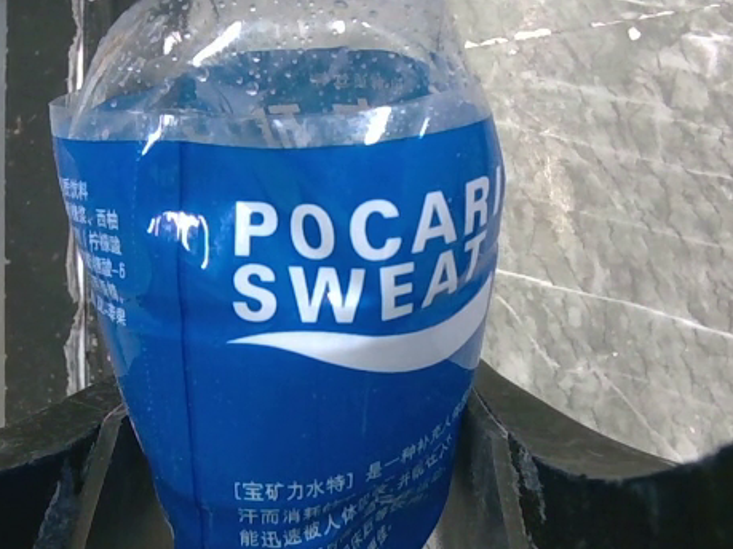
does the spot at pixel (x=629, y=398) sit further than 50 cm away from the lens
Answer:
No
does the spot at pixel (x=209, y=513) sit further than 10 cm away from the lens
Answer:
No
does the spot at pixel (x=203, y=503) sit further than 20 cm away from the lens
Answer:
No
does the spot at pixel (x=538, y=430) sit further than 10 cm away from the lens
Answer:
No
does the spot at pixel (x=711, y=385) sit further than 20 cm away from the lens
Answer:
Yes
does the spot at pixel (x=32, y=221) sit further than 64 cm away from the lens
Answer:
No
